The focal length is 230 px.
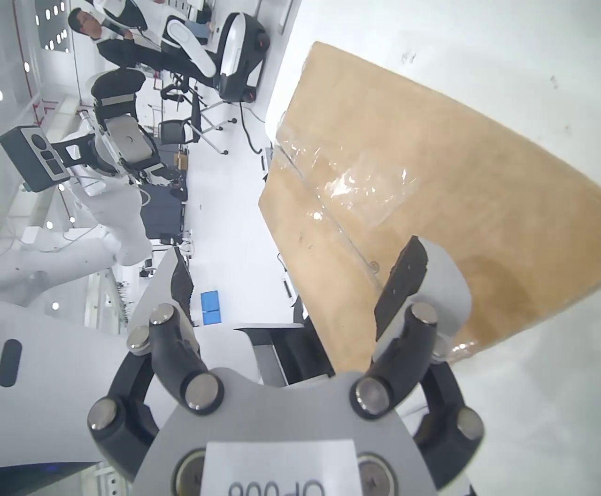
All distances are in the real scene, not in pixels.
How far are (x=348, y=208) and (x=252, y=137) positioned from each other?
2.28 metres

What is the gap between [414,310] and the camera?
0.07 m

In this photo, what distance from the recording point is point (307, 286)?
10.69 inches

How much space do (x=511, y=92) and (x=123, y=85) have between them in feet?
1.39

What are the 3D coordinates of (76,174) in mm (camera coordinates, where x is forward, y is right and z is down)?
(344, -345, -104)

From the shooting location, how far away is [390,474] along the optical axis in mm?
43

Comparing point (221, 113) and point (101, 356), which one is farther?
point (221, 113)

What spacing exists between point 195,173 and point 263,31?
2966 millimetres

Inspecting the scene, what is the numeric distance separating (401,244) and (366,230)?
0.116 feet

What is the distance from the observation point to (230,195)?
2.80 m

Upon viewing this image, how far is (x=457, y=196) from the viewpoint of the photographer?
0.423ft

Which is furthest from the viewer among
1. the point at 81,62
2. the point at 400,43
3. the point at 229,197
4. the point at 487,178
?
the point at 81,62

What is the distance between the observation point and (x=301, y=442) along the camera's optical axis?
0.05 metres

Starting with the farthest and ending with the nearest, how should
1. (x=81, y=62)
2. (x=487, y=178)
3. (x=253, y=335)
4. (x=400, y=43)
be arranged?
(x=81, y=62), (x=253, y=335), (x=400, y=43), (x=487, y=178)

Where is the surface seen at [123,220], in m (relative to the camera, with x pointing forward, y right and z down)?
(0.491, -0.374, -0.043)

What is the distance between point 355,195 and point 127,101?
29.4 centimetres

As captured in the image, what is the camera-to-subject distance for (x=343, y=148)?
20.9 centimetres

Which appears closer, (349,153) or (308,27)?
(349,153)

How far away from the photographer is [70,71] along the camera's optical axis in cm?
451.4

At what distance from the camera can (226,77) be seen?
1.87 m

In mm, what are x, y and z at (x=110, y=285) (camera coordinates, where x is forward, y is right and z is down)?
(5376, -4442, 1130)

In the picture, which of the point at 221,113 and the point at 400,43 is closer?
the point at 400,43

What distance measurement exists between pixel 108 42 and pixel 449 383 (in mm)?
2913
